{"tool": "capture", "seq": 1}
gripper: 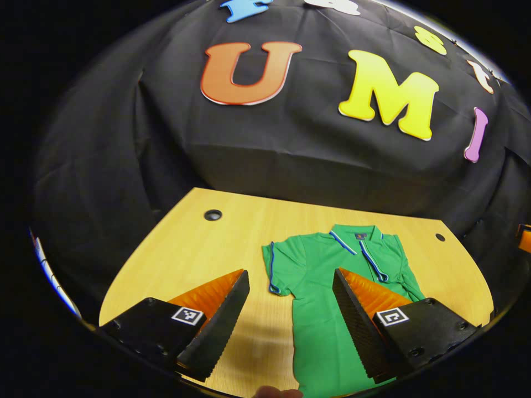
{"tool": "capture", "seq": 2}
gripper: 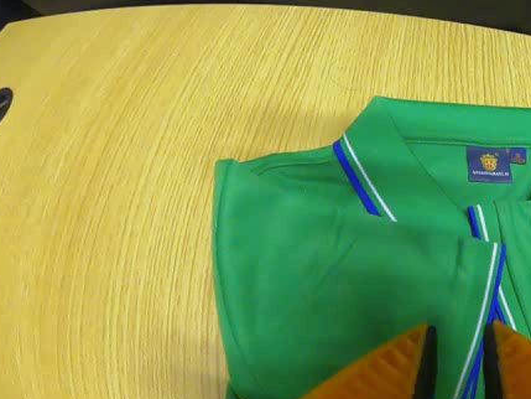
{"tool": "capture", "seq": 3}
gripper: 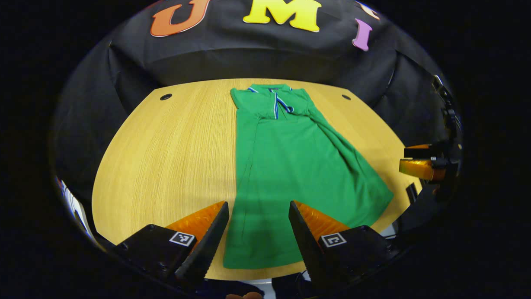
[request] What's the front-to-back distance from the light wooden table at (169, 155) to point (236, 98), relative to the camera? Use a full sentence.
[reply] From the viewpoint, point (236, 98) is farther than the light wooden table at (169, 155) by approximately 5.8in.
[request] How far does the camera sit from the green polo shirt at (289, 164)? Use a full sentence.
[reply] The camera is separated from the green polo shirt at (289, 164) by 9.7in.
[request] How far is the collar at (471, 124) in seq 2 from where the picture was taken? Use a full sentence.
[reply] Relative to the camera, the collar at (471, 124) in seq 2 sits at a depth of 7.9in.
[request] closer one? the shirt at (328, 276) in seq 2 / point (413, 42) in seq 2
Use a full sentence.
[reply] Measured from the camera, the closer of the shirt at (328, 276) in seq 2 and point (413, 42) in seq 2 is the shirt at (328, 276) in seq 2.
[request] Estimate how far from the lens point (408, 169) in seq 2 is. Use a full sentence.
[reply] The scene depth at point (408, 169) in seq 2 is 7.7in.
